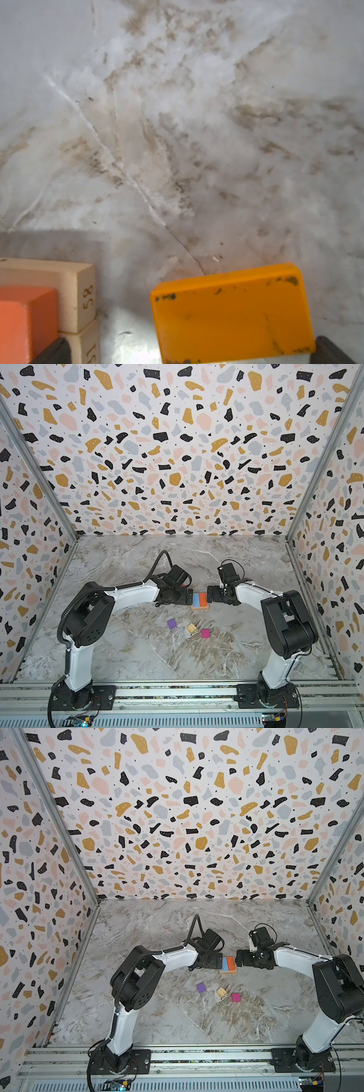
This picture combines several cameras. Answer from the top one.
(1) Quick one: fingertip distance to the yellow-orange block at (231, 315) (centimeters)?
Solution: 2.1 centimeters
